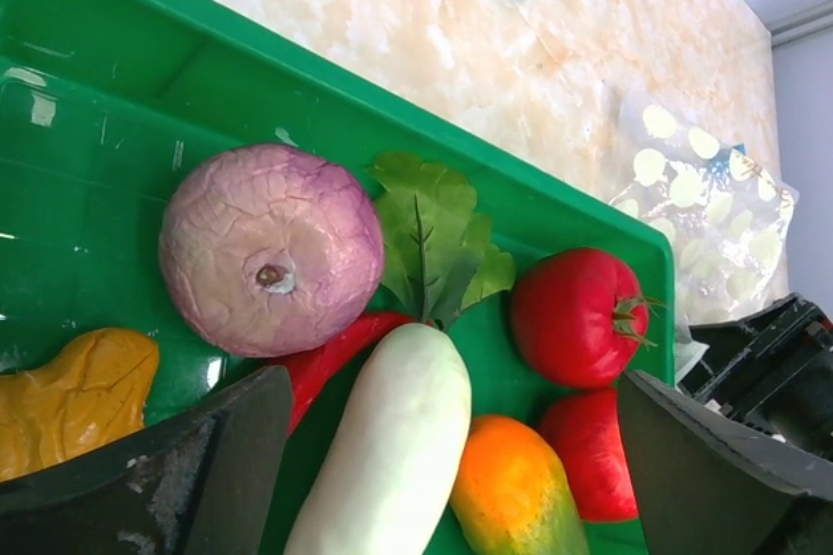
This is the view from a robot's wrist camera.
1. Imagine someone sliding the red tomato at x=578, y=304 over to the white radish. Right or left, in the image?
Left.
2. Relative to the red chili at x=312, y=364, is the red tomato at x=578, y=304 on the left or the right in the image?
Right.
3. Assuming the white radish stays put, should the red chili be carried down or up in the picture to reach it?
Down.
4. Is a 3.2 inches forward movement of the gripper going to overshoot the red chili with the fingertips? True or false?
True.
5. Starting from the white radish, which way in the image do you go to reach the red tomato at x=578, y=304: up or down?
Up.
